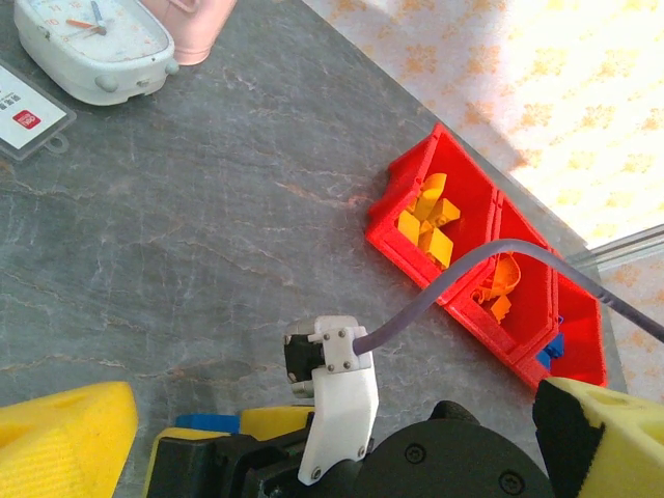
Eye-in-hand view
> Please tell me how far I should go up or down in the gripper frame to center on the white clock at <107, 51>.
74 mm up
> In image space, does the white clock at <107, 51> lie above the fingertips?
yes
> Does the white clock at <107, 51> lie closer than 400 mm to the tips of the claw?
yes
